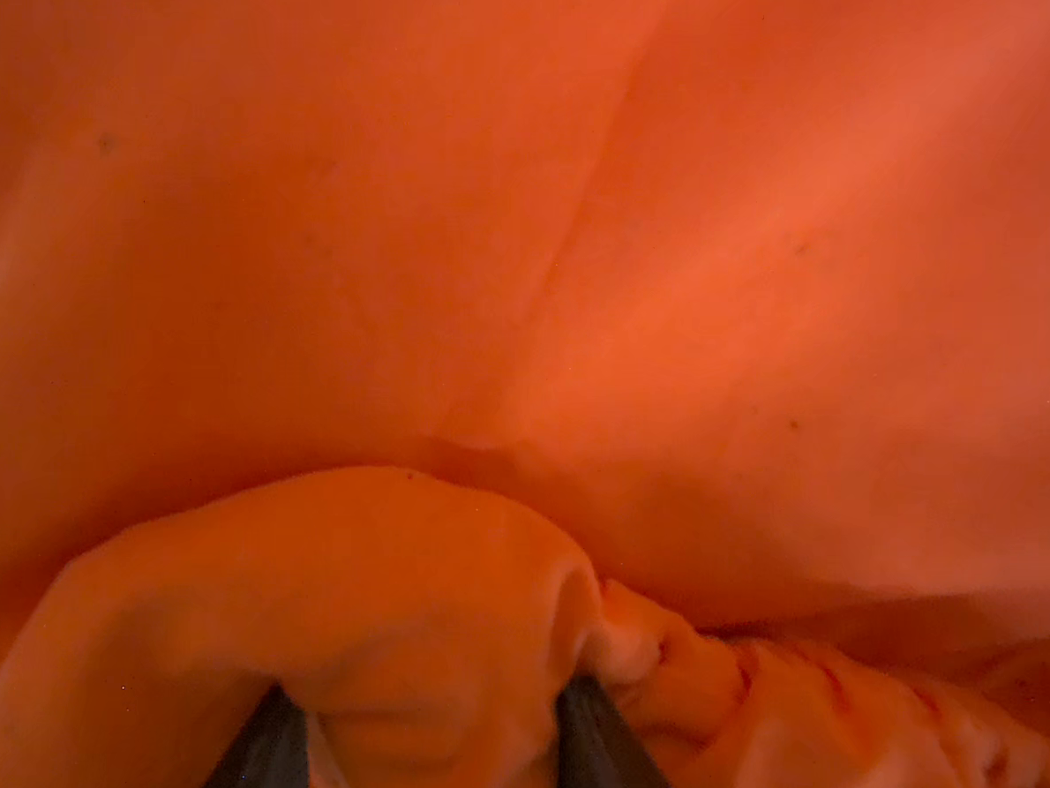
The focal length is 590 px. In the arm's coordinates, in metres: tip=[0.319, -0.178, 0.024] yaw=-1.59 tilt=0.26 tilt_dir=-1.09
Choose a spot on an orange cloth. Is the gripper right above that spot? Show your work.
Orange cloth: pixel (536, 227)
Spot straight below the gripper: (439, 707)
Gap right in the image ≈ 0.015 m
Gap up in the image ≈ 0.070 m
Image right, in the arm's axes = (cos(yaw), sin(yaw)) = (cos(-1.59), sin(-1.59)) = (-0.019, -1.000)
Image up, in the arm's axes = (-sin(yaw), cos(yaw)) = (1.000, -0.019)
Move = gap right * image right + gap up * image up = 0.015 * (-0.019, -1.000) + 0.070 * (1.000, -0.019) = (0.070, -0.016) m
Target = tip + move = (0.319, -0.178) + (0.070, -0.016) = (0.389, -0.194) m
Length of the move = sqrt(0.070^2 + (-0.016)^2) = 0.072 m
Lined up (within 0.02 m)? 0.072 >= 0.02, so no
